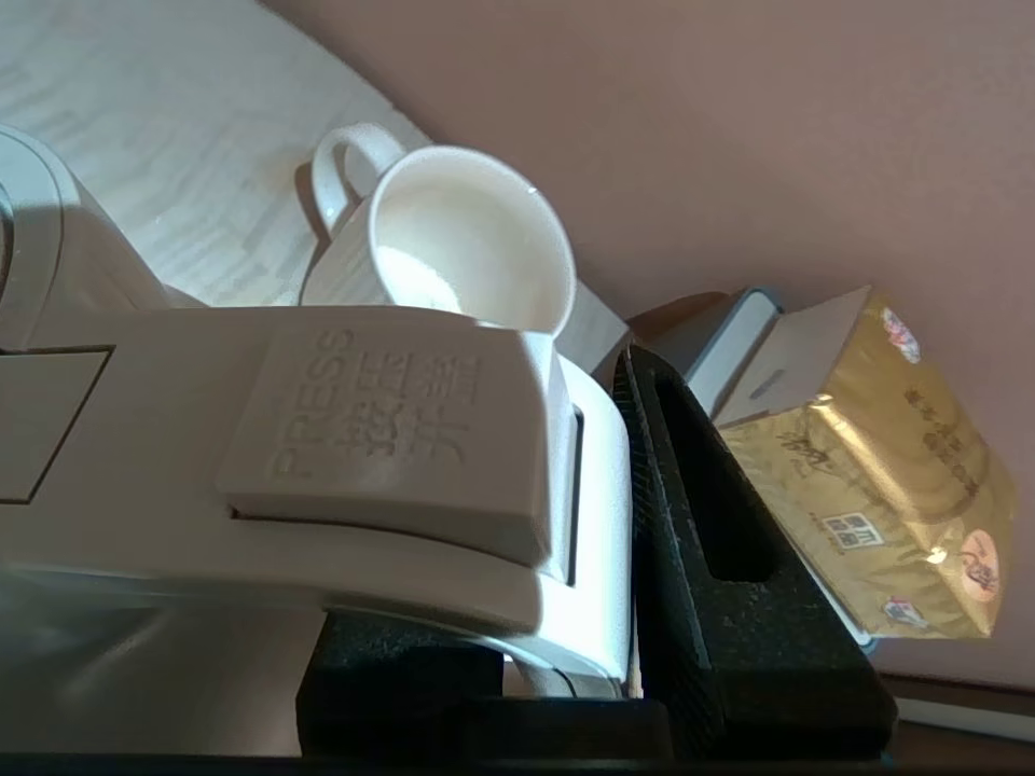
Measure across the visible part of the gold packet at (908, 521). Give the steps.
True size ≈ 16.6 cm
Endpoints: (775, 325), (988, 637)
Apparent size = √((988 - 775)² + (637 - 325)²) = 378 px
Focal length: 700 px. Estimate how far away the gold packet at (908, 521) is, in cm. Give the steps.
Distance from the camera = focal length · true size / apparent size = 700 · 16.6 / 378 = 30.7 cm
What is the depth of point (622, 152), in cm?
35.5
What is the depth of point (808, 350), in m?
0.316
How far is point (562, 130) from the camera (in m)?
0.360
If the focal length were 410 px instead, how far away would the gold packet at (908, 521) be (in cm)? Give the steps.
Distance from the camera = focal length · true size / apparent size = 410 · 16.6 / 378 = 18.0 cm
